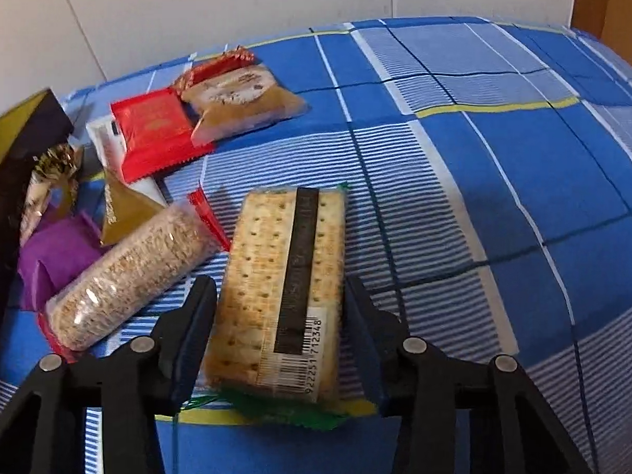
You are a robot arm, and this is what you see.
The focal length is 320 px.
What's the minimum gripper opening that fits around the cracker pack at (279, 283)?
Options: 4.4 centimeters | 0.9 centimeters | 1.5 centimeters | 2.6 centimeters
Answer: 4.4 centimeters
I'm trying to tell which is farther from the camera, the purple packet or the red flat pack at (154, 132).
Options: the red flat pack | the purple packet
Answer: the red flat pack
Nearer to camera: the gold triangular wrapper, or the tan biscuit pack at (243, 101)?
Options: the tan biscuit pack | the gold triangular wrapper
Answer: the gold triangular wrapper
